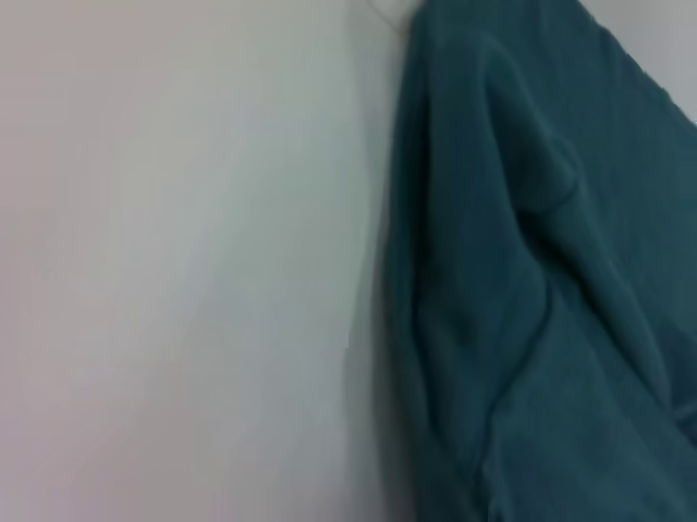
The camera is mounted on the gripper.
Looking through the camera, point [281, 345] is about 19.6 centimetres away.
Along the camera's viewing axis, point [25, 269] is 15.6 centimetres out.
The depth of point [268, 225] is 20.9 centimetres.
